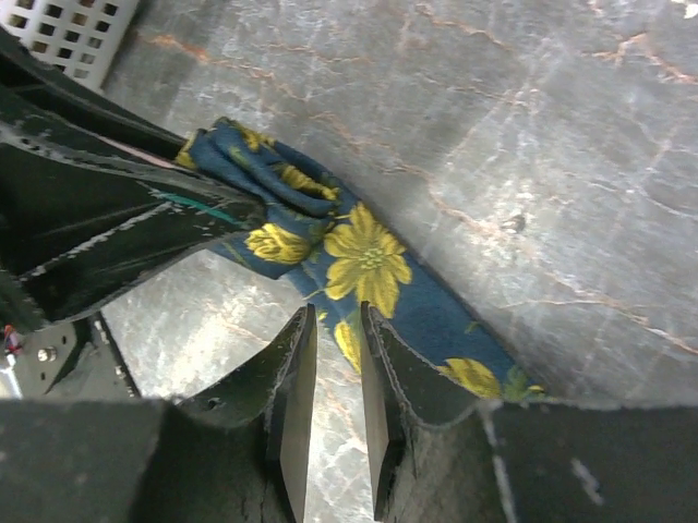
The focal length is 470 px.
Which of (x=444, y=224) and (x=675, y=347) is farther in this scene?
(x=444, y=224)

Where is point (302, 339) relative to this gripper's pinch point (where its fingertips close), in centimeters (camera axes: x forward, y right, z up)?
(-3.7, -0.7, -0.1)

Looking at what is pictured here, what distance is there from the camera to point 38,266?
13.5 cm

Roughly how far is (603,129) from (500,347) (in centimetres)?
7.3

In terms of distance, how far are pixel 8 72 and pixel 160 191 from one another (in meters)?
0.050

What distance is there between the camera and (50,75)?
13.6cm

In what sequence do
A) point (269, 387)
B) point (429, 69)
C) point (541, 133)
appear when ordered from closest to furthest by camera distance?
point (269, 387) < point (541, 133) < point (429, 69)

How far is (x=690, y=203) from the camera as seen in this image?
130mm

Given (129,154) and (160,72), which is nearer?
(129,154)

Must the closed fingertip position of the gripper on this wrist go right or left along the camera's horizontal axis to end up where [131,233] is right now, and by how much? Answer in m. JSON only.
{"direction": "left", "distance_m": 0.066}

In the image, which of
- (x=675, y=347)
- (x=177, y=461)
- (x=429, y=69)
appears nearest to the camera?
(x=177, y=461)

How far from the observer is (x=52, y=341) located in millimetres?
309

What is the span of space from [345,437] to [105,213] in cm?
12.4

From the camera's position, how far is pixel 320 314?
193 millimetres

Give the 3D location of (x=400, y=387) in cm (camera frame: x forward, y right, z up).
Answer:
(8.3, 0.9, -2.2)

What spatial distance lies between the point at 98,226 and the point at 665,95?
171mm

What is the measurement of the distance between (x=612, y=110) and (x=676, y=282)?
0.053m

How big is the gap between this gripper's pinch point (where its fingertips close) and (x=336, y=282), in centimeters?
3.5

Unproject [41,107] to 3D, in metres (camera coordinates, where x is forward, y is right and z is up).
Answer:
(0.134, -0.089, 0.045)

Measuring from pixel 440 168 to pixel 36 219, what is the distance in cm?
13.0

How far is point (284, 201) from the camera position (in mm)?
169

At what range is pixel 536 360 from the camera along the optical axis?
0.497ft

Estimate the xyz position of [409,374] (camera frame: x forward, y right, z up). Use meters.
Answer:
(0.090, 0.012, -0.022)

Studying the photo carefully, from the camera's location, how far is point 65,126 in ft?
0.401

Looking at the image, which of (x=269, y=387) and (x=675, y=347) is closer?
(x=269, y=387)

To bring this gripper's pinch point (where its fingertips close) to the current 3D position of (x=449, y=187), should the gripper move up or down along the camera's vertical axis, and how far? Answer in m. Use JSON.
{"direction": "up", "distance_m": 0.043}

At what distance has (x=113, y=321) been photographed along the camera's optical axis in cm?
28.7
